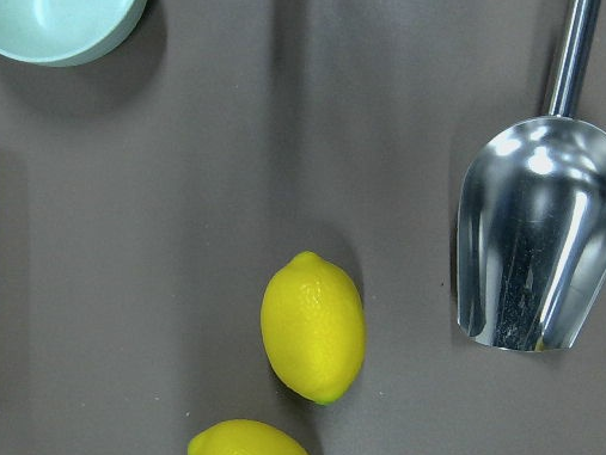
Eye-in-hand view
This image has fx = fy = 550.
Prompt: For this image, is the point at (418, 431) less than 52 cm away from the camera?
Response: Yes

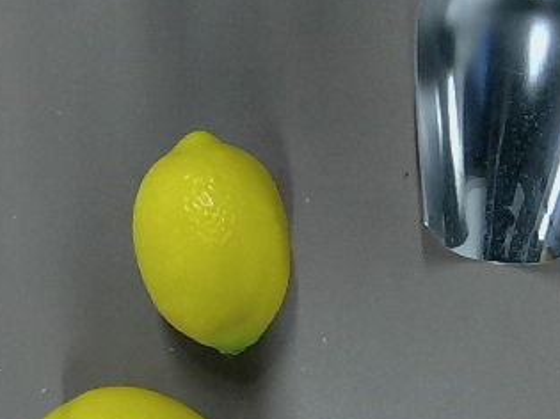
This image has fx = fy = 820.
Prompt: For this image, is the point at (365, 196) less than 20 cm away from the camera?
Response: No

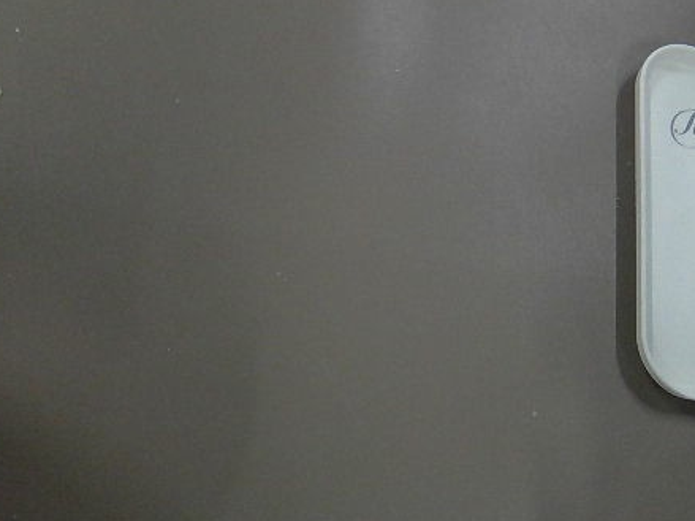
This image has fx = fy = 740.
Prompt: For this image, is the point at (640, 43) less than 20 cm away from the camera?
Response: No

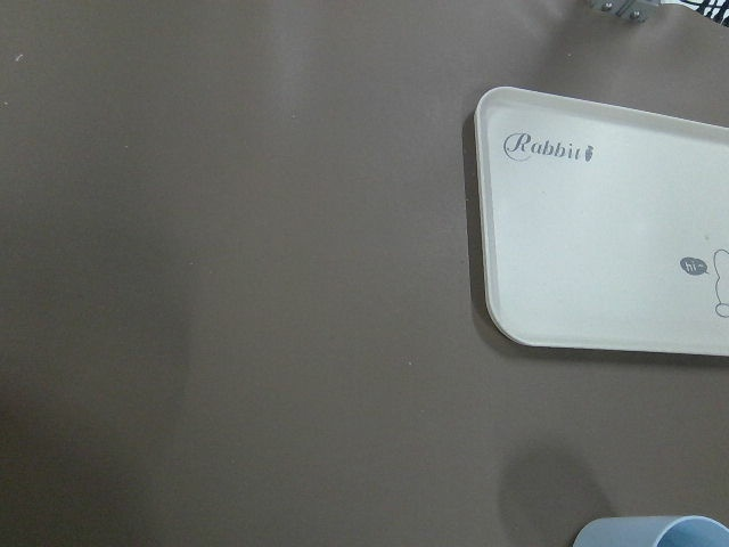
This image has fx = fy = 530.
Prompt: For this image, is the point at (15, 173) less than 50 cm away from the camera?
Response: Yes

